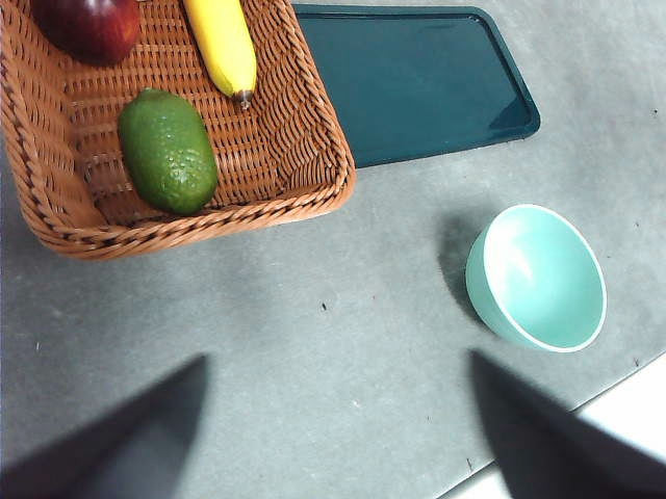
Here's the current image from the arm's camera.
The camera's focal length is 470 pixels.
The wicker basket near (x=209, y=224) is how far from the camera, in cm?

~27cm.

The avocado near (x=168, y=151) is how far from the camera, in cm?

~28cm.

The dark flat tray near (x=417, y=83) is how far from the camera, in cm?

~46cm.

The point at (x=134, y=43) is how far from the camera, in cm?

~33cm.

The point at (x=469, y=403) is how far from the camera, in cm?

~37cm.

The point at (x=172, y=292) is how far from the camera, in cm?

~31cm.

